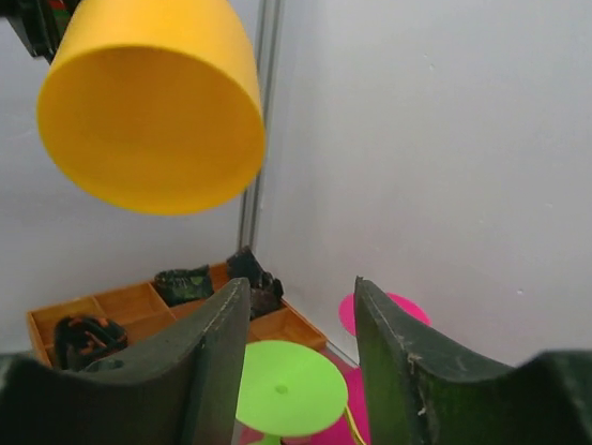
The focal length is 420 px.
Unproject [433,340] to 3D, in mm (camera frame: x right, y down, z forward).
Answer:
(30, 25, 89)

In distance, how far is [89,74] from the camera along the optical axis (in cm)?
15.3

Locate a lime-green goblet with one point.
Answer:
(289, 387)

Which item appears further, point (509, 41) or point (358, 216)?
point (358, 216)

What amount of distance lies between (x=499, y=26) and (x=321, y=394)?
40.8cm

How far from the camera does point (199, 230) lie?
768 mm

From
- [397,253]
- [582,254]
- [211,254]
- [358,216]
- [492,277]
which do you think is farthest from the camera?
[211,254]

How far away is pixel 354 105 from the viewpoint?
59.2cm

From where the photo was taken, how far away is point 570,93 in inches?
15.44

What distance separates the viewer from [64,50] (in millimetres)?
141

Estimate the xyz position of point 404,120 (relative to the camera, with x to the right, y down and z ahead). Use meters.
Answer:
(0.138, -0.129, 0.536)

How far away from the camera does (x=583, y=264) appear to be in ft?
1.318

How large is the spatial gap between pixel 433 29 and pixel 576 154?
214mm

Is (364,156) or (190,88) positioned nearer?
(190,88)

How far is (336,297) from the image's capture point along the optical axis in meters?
0.682

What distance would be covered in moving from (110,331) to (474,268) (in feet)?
1.483

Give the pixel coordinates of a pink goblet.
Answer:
(348, 314)

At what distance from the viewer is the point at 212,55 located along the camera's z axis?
14.2 centimetres

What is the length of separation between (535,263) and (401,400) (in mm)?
432
